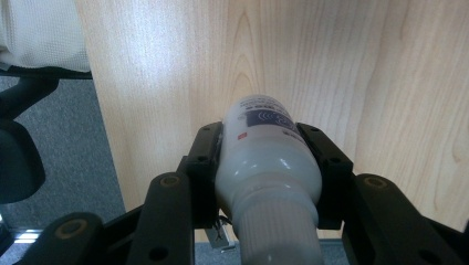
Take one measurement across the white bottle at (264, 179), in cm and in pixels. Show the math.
Actual size: about 3.2 cm
Edge pixels: (216, 180), (320, 179)
Size in pixels = sqrt((320 - 216)^2 + (180 - 179)^2) = 104 px
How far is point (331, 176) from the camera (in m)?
0.076
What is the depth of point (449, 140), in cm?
23.6
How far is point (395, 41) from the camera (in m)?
0.195
